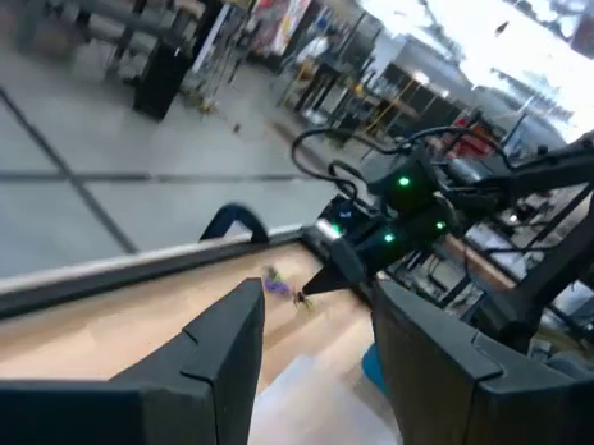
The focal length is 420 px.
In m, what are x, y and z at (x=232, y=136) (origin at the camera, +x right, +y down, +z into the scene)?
(-0.629, -0.837, 4.020)

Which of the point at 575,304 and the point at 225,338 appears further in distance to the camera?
the point at 575,304

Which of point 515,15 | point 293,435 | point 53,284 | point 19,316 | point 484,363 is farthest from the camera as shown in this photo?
point 515,15

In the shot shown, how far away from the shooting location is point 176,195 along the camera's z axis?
249.4 centimetres

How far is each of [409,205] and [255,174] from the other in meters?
3.11

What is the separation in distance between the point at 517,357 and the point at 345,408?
388 mm

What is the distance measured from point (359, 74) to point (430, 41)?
0.88 m

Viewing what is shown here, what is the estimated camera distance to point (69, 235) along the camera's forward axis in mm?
1698

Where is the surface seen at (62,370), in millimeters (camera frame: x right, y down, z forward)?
(-193, 122, 331)

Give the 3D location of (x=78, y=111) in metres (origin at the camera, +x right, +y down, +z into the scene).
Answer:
(-1.419, -0.719, 2.646)

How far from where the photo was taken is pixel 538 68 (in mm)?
4406

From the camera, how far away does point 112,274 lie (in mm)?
438

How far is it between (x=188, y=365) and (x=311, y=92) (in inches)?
221.07

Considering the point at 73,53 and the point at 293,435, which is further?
the point at 73,53

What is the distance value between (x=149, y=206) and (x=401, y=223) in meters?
1.96

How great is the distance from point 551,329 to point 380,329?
2.09m

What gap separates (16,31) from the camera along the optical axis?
3.13m

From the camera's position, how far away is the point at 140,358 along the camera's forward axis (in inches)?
15.16

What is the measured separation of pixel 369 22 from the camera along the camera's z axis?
4991mm

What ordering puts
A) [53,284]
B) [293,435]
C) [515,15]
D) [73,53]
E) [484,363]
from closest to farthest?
[484,363] → [53,284] → [293,435] → [73,53] → [515,15]

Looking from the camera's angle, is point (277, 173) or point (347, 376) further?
point (277, 173)

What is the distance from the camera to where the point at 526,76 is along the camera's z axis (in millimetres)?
4467

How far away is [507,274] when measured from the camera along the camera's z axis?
5.473ft
